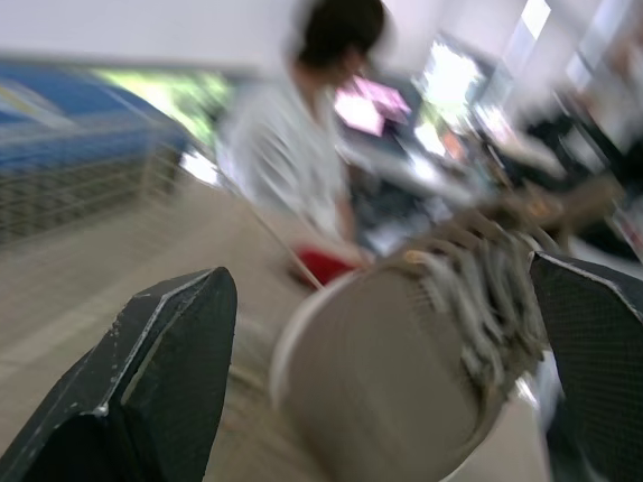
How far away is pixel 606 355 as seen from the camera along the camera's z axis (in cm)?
7.1

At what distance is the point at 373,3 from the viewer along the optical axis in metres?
0.891

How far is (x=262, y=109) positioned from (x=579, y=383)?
92.9 centimetres

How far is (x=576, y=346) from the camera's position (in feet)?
0.268

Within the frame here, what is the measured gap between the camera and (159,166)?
0.554m

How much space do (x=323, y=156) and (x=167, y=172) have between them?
476mm

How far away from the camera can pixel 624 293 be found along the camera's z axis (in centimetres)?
6.9

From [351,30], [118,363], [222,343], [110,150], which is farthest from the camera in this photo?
[351,30]

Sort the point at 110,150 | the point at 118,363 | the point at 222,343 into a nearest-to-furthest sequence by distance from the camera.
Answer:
the point at 118,363, the point at 222,343, the point at 110,150

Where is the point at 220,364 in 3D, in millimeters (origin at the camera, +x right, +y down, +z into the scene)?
(-20, 25, 90)

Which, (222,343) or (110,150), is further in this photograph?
(110,150)

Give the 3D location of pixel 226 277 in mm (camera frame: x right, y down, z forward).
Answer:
(-20, 8, 95)

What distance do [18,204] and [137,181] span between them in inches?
5.55

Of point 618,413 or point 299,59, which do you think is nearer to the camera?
point 618,413

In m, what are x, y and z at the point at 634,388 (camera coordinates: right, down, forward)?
(0.047, 0.022, 0.064)

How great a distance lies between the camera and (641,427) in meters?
0.062

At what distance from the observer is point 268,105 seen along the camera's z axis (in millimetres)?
942

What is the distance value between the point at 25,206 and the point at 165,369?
0.434 m

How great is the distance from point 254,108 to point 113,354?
0.936m

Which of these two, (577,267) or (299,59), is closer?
(577,267)

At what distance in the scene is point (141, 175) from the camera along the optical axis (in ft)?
1.758

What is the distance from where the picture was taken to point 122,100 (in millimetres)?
585

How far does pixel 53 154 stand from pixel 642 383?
1.551 feet
